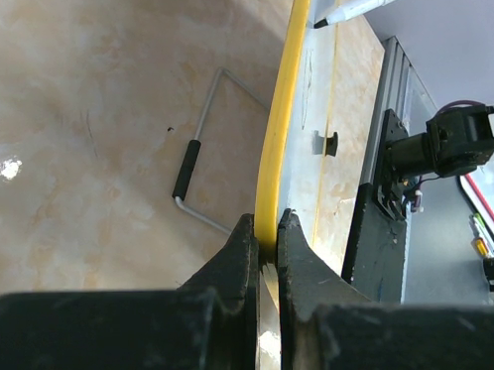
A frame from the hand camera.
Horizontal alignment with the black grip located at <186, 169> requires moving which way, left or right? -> Looks like left.
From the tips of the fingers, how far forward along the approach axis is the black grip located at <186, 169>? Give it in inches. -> About 4.8 in along the axis.
